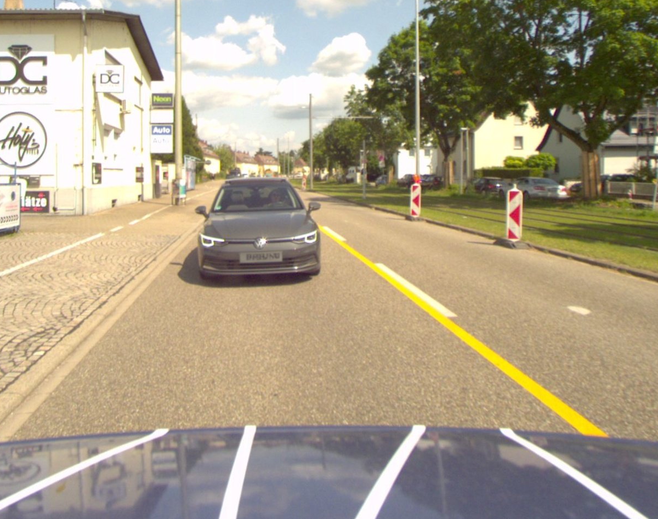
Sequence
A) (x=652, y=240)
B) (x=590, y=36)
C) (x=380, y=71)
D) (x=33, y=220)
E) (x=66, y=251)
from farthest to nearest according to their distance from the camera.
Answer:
1. (x=380, y=71)
2. (x=590, y=36)
3. (x=33, y=220)
4. (x=652, y=240)
5. (x=66, y=251)

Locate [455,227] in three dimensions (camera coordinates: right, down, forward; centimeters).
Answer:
(353, -104, 1536)

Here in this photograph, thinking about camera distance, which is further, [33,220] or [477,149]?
[477,149]

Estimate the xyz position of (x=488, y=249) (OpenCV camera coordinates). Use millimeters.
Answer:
(3352, -318, 11750)

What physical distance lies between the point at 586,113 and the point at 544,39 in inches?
173

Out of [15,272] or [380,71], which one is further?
[380,71]

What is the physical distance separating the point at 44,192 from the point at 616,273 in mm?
16555

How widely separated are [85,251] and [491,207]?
20.0 m

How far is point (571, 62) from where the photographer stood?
25908mm

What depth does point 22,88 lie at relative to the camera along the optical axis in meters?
15.5

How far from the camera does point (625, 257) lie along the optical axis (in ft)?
35.7

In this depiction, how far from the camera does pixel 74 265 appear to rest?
844 centimetres

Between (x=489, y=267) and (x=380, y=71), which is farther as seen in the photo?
(x=380, y=71)

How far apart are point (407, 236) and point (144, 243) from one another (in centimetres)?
661

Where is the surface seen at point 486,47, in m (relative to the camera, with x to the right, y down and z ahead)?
(7.00, -9.73, 22.95)

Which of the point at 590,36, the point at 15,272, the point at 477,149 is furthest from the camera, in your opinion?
the point at 477,149

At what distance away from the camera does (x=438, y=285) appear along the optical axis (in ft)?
25.2

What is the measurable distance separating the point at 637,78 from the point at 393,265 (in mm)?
22231

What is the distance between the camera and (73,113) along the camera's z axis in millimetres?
16004

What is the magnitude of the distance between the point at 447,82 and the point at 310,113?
17237 millimetres

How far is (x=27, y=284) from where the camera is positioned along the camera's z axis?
6958 mm

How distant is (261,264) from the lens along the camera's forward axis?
6746mm

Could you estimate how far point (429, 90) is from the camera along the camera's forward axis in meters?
38.7
